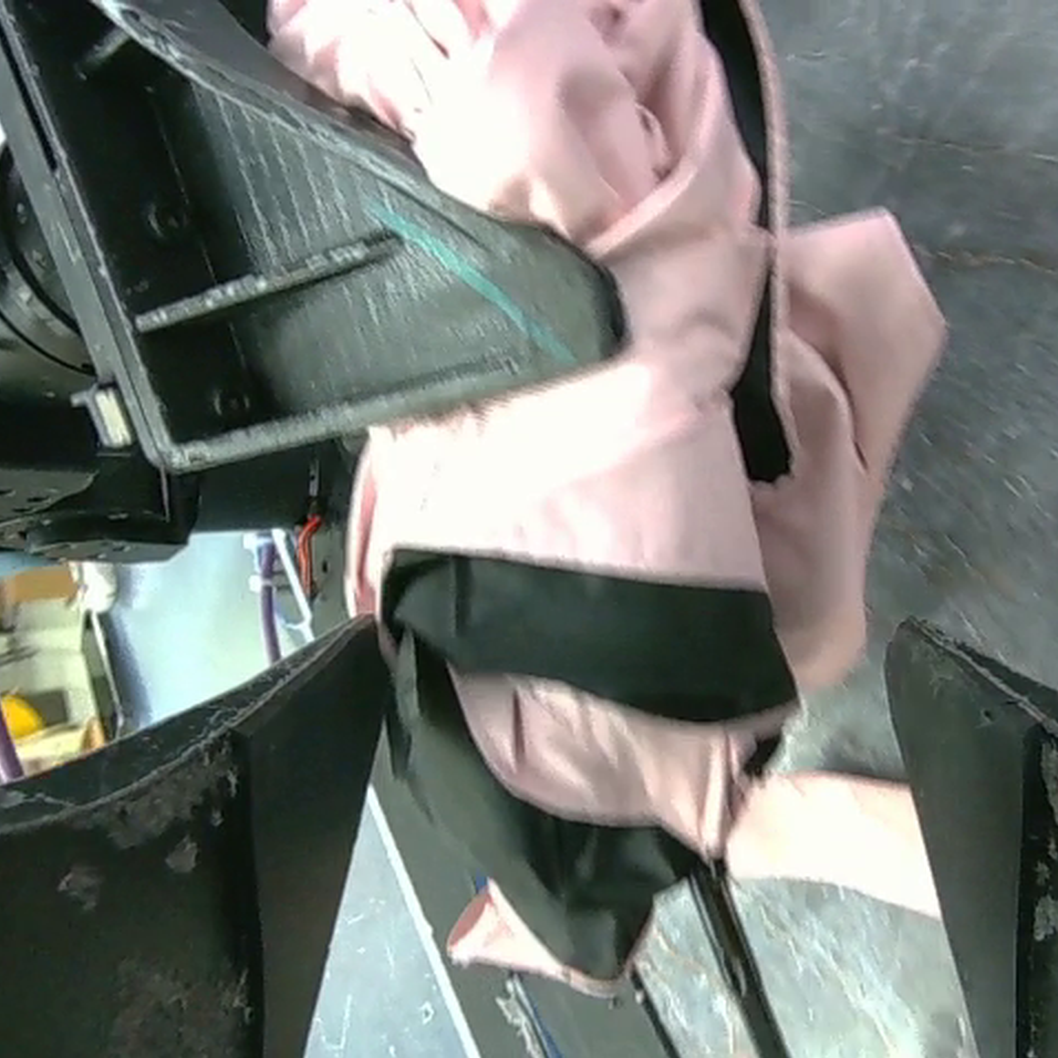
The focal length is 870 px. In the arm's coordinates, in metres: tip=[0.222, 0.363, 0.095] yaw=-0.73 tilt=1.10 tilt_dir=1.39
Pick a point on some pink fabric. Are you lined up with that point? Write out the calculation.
Pink fabric: pixel (576, 116)
Where the gripper would land, going straight down: (636, 636)
Gap right in the picture ≈ 0.026 m (as if seen from straight overhead; perspective puts the point's pixel left of the landing spot)
Gap up in the picture ≈ 0.069 m
Picture right, in the arm's axes = (cos(yaw), sin(yaw)) = (cos(-0.73), sin(-0.73)) = (0.745, -0.667)
Picture up, in the arm's axes = (-sin(yaw), cos(yaw)) = (0.667, 0.745)
Move = gap right · picture right + gap up · picture up = 0.026 · (0.745, -0.667) + 0.069 · (0.667, 0.745) = (0.065, 0.034) m
Goal = tip + move = (0.222, 0.363) + (0.065, 0.034) = (0.287, 0.397) m
Distance to move = √(0.065² + 0.034²) = 0.073 m
Lined up (within 0.02 m)? 0.073 ≥ 0.02, so no
